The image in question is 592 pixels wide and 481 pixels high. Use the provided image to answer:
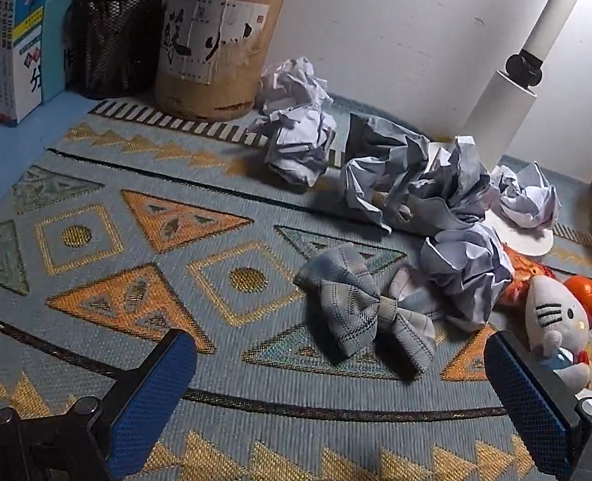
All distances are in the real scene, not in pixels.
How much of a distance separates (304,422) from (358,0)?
337 millimetres

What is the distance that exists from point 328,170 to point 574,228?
0.335 metres

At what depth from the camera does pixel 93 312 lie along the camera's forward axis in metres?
0.140

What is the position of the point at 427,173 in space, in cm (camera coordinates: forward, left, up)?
(21.4, -8.6, 4.4)

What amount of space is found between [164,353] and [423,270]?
0.170 m

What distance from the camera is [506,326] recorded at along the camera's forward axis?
0.195 metres

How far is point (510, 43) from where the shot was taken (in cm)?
26.9

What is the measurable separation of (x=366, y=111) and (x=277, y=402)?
12.13 inches

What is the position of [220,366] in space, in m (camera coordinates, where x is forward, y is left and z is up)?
(0.141, 0.034, -0.054)

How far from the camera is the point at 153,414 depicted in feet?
0.267

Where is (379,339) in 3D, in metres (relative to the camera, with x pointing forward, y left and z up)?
(0.170, -0.042, -0.051)

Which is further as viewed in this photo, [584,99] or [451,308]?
[584,99]

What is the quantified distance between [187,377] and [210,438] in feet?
0.117

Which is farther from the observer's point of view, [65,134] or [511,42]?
[511,42]

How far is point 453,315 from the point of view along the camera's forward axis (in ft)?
0.605

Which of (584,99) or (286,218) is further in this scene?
(584,99)

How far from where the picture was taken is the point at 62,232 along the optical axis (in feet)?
0.536

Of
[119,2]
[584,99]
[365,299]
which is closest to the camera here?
[365,299]

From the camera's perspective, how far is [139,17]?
9.29 inches

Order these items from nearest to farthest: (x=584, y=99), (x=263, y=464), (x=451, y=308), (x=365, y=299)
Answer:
1. (x=263, y=464)
2. (x=365, y=299)
3. (x=451, y=308)
4. (x=584, y=99)

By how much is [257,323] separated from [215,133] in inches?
6.63

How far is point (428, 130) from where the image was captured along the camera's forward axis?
353 mm

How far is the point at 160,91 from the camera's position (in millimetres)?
261
